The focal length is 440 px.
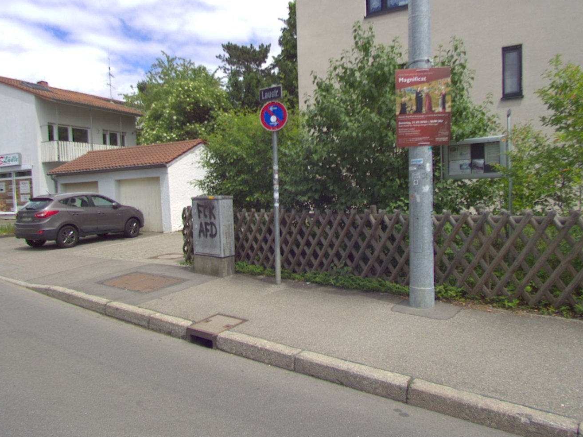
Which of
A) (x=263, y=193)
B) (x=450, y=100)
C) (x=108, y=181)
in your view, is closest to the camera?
(x=450, y=100)

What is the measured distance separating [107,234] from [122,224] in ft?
2.37

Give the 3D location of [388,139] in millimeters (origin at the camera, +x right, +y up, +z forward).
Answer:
(1271, 1019, 5933)

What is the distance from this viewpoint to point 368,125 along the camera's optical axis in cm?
583

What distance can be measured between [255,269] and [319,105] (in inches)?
106

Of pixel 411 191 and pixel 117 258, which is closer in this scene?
pixel 411 191

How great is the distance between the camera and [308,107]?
6.53 m

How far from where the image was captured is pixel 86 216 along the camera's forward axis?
1379 centimetres

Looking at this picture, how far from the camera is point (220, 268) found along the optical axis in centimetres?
716

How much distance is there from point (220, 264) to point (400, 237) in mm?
2892

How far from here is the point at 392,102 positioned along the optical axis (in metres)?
5.68

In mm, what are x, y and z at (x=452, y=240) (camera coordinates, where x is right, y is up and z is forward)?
(1924, -249, 5490)

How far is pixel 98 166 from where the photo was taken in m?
17.8

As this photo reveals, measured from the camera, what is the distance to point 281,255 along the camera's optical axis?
816cm

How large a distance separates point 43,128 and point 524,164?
2828 cm

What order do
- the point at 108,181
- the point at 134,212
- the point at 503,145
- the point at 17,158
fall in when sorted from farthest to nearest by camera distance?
the point at 17,158, the point at 108,181, the point at 134,212, the point at 503,145

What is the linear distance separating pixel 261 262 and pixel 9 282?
5.35 meters

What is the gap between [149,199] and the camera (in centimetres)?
1669

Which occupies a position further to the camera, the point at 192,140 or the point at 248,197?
the point at 192,140

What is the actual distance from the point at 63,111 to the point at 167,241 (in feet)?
61.9

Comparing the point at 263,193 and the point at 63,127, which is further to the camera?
the point at 63,127

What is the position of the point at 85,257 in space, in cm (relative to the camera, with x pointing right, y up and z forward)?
(-529, -98, 1103)

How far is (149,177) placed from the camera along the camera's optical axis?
16.2 metres
